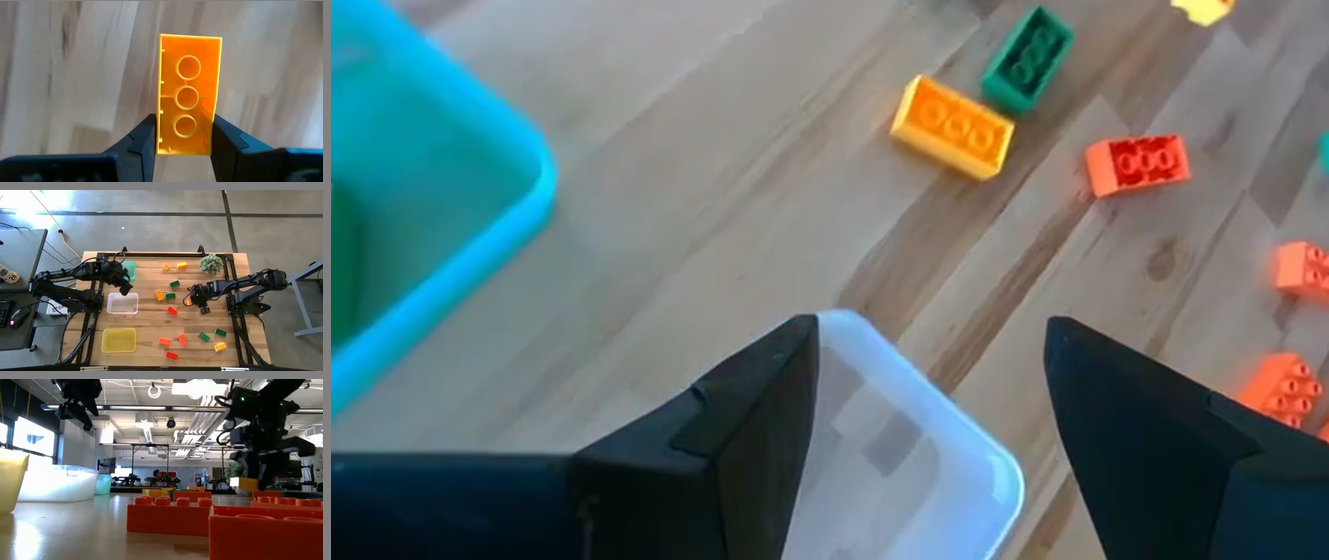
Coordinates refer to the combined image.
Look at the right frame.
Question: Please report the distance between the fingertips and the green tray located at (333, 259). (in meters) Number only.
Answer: 0.260

